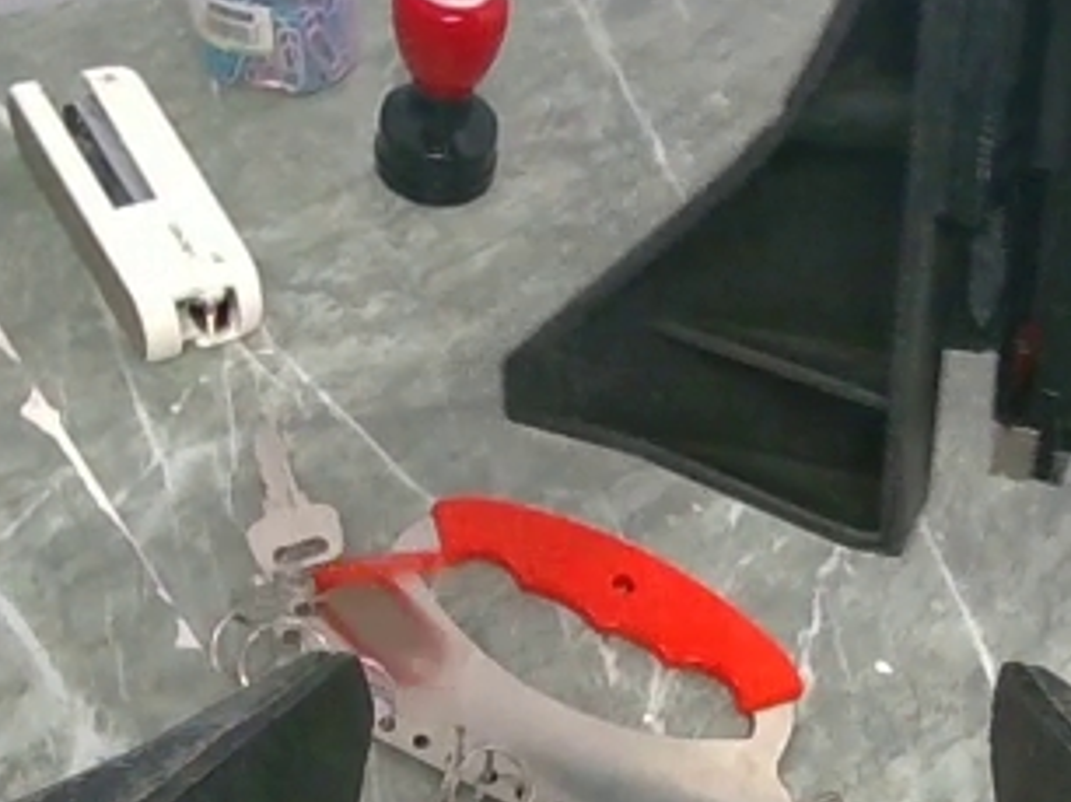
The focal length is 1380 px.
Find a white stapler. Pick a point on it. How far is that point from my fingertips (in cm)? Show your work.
Where the fingertips would meet: at (742, 701), depth ≈ 14.9 cm
White stapler: at (162, 253), depth ≈ 39.3 cm
Ahead = object depth - fingertip depth = 39.3 - 14.9 = 24.4 cm
Right of the fingertips ≈ -16.5 cm
Down from the fingertips ≈ -9.7 cm
Total distance = √(ahead² + right² + down²) = √(24.4² + (-16.5)² + (-9.7)²) = 31.0 cm
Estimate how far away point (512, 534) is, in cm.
39.7
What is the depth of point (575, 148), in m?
0.500
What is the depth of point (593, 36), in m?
0.538
